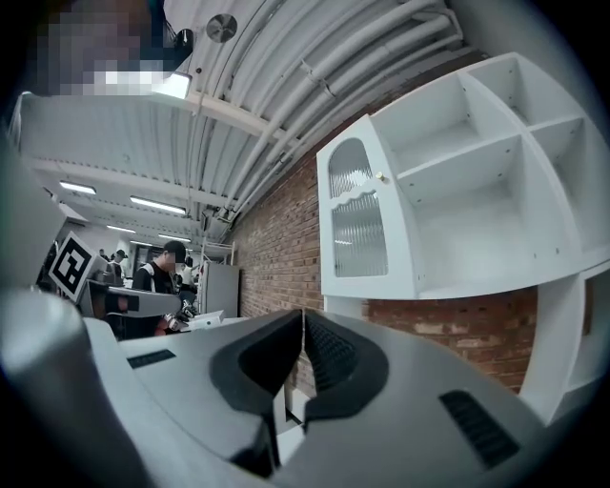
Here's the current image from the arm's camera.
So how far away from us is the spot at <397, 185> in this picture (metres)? Looks like 0.349 metres.
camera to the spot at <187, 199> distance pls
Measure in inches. Its depth is about 90.3 inches.
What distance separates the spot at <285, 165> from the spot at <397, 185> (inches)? That's roughly 61.0 inches.
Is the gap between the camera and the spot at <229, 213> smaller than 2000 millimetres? nope
